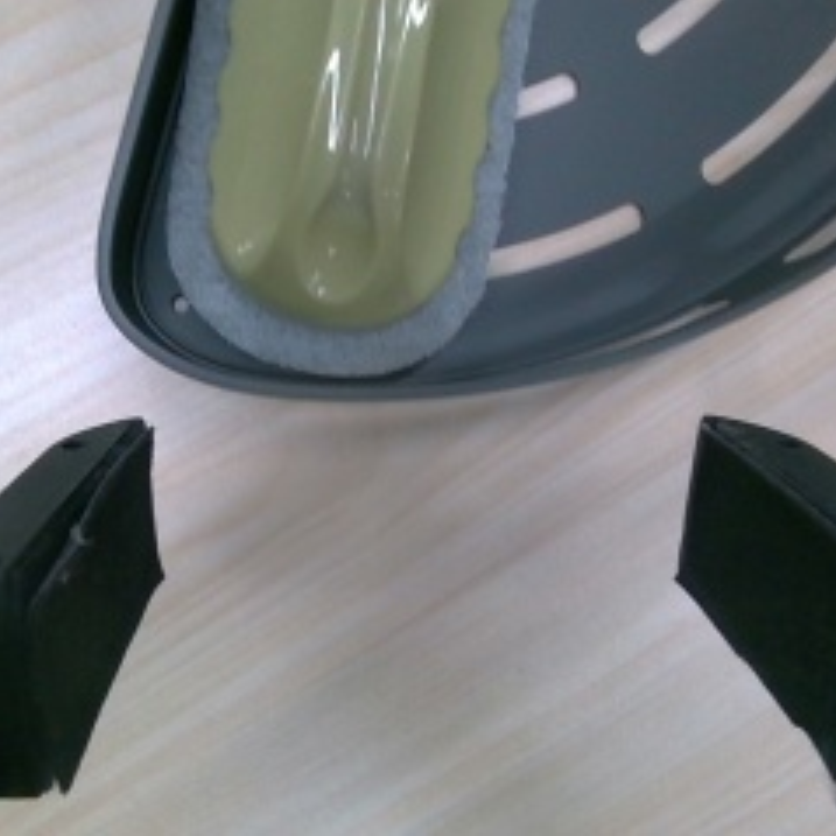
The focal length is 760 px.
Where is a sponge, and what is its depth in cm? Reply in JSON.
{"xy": [334, 229], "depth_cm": 16.4}
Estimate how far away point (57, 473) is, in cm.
8.4
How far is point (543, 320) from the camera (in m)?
0.21
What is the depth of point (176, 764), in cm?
21.1
